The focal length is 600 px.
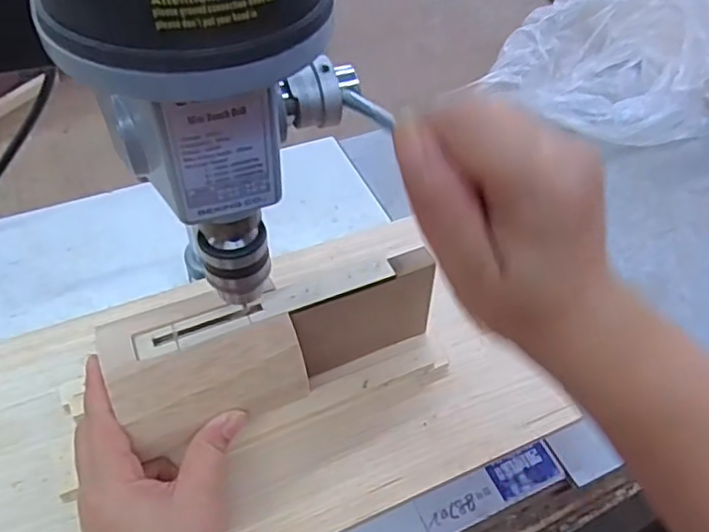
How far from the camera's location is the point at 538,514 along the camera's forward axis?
0.402 metres

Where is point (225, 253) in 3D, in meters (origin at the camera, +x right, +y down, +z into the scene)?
(-0.062, -0.006, 0.290)

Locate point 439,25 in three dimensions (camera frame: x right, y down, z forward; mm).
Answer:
(111, -313, 783)

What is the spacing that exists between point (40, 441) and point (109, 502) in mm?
123

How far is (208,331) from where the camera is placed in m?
0.331

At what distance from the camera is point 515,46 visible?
1.926ft

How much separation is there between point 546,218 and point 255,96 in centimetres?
11.2

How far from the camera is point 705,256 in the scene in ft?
1.722

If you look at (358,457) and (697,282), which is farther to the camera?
(697,282)

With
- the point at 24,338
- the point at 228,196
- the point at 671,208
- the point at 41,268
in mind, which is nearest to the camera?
the point at 228,196

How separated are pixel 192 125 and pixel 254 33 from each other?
0.055 m

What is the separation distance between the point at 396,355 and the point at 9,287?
1.051ft

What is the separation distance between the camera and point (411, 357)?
1.320ft

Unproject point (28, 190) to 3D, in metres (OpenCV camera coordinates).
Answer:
(-0.296, -0.069, 0.560)

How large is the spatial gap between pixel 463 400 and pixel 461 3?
2.068 ft

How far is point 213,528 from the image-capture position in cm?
30.6

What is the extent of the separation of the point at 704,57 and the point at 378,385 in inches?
18.56

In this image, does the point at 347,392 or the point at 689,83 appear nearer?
the point at 347,392

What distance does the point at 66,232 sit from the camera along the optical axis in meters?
0.525

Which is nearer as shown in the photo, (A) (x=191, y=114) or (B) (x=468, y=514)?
(A) (x=191, y=114)

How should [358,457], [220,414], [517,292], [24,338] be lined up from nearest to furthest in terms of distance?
[517,292] → [220,414] → [358,457] → [24,338]

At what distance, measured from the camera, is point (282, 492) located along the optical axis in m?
0.360

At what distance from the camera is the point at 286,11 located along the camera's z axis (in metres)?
0.179
